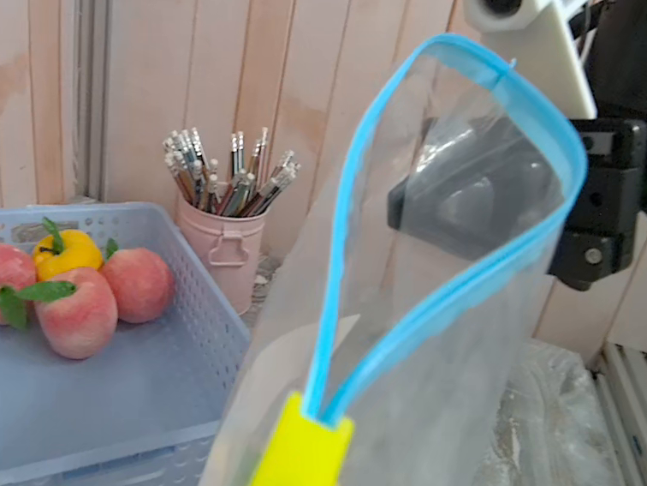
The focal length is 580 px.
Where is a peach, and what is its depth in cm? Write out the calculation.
Pixel: (136, 271)
Edges: (127, 248), (154, 318)
Size in the image = sqrt((154 - 127)^2 + (318 - 248)^2) = 75 px
True size ≈ 6.8 cm
Depth = focal length * true size / size in the image = 580 * 6.8 / 75 = 52.6 cm
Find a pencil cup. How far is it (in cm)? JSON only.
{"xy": [222, 238], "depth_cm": 57.2}
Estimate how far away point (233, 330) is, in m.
0.482
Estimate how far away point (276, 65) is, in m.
0.711
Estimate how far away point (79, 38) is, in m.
0.739
